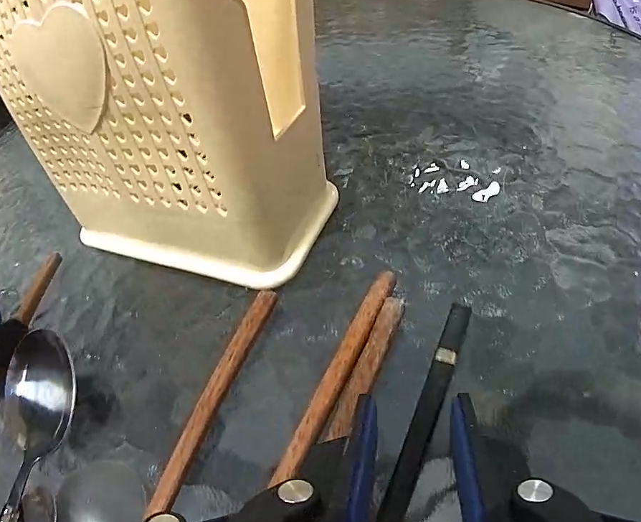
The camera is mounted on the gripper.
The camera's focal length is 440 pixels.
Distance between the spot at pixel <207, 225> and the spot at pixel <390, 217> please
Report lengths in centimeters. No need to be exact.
I get 8 centimeters.
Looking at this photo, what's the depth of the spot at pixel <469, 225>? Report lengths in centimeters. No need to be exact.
That's 18 centimeters.
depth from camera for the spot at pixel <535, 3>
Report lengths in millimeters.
The camera is 412 millimeters from the spot at pixel <535, 3>.
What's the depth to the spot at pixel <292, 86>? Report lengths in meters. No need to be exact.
0.14 meters from the camera.
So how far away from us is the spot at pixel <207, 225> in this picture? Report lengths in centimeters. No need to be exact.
Close to 16 centimeters.
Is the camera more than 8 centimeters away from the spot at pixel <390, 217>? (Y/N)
Y
